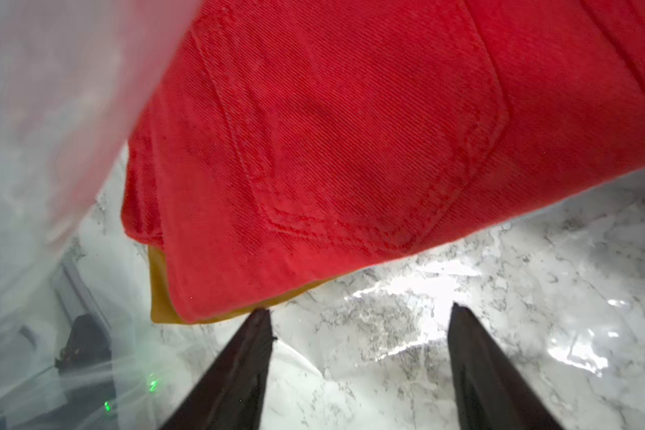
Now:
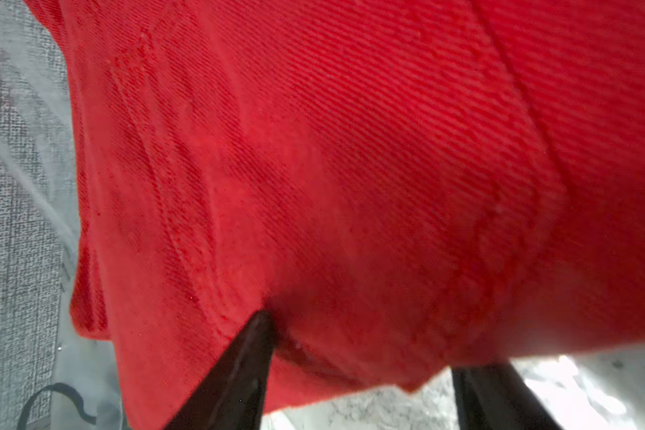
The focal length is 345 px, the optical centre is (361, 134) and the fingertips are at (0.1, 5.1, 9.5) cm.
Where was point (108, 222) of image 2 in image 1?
[174, 143]
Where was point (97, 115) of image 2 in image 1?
[173, 62]
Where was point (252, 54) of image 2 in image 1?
[331, 36]
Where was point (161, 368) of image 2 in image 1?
[216, 251]
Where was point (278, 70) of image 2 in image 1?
[354, 47]
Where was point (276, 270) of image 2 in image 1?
[327, 172]
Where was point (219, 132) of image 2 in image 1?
[288, 83]
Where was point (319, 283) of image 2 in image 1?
[358, 177]
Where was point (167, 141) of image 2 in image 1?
[238, 87]
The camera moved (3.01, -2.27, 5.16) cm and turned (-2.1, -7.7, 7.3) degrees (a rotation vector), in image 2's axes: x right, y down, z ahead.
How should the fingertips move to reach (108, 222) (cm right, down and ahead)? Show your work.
In image 1: (174, 143)
Lens distortion: small
Without the rotation = (174, 143) rotated by (2.1, 7.7, -7.3) degrees = (232, 150)
Disparity in x = 232 - 108 = 124 px
Pixels from centre = 232 - 361 = -129 px
Depth = (focal length * move right - pixels from centre * move ahead) / disparity = (345 * 3.01 - (-129) * 5.16) / 124 = (1038.45 - (-665.64)) / 124 = 1704.09 / 124 = 13.7 cm
Right of the camera ≈ -10.0 cm
Down from the camera ≈ 3.3 cm
From the fingertips = (right, down, depth) - fingertips = (-10.0, 3.3, 13.7) - (0.1, 5.1, 9.5) = (-10.1, -1.8, 4.2) cm
Between the fingers? no
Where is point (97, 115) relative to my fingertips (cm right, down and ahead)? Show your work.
In image 1: (173, 62)
Lens distortion: small
Without the rotation = (173, 62) rotated by (2.1, 7.7, -7.3) degrees = (220, 74)
Disparity in x = 220 - 97 = 123 px
Pixels from centre = 220 - 361 = -141 px
Depth = (focal length * move right - pixels from centre * move ahead) / disparity = (345 * 3.01 - (-141) * 5.16) / 123 = (1038.45 - (-727.56)) / 123 = 1766.01 / 123 = 14.4 cm
Right of the camera = (x - centre x) * depth / focal length = (97 - 361) * 14.4 / 345 = -11.0 cm
Down from the camera = (y - centre y) * depth / focal length = (115 - 134) * 14.4 / 345 = -0.8 cm
From the fingertips = (right, down, depth) - fingertips = (-11.0, -0.8, 14.4) - (0.1, 5.1, 9.5) = (-11.1, -5.9, 4.9) cm
Between the fingers? no
